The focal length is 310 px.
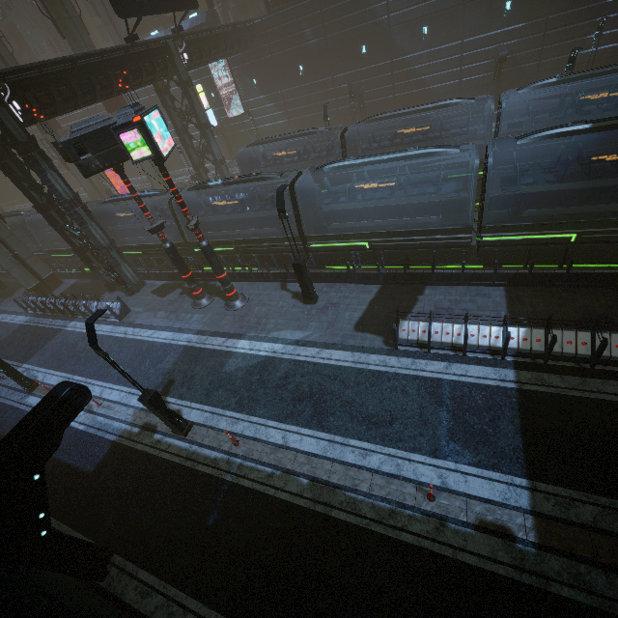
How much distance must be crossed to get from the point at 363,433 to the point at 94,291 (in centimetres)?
2278

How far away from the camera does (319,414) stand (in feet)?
36.1

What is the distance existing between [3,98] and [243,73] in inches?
1027

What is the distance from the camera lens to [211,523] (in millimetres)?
9305

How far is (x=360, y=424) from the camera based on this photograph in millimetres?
10359

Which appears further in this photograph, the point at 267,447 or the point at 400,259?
the point at 400,259

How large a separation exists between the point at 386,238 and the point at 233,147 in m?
34.2

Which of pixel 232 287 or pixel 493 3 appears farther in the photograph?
pixel 493 3

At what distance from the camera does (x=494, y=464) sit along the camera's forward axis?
28.0 feet

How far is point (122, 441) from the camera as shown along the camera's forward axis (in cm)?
1238

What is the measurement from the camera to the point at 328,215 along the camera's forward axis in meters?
18.2

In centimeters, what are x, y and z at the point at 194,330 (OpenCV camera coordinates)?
(-609, 116, 1645)

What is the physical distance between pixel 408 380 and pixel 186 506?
333 inches

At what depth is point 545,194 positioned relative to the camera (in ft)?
45.3

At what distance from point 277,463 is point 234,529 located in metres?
2.12

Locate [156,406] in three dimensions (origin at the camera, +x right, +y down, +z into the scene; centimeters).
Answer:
(-519, 331, 1055)

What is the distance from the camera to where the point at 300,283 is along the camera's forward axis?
14.8 metres

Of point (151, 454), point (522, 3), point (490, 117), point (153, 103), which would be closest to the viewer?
point (151, 454)

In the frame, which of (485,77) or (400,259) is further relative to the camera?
(485,77)

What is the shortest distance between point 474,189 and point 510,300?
470 cm

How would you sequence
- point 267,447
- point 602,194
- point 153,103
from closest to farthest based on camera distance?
1. point 267,447
2. point 602,194
3. point 153,103

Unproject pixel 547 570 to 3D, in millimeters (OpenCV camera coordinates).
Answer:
(5290, 5782, 6840)

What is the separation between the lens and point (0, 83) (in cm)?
1659
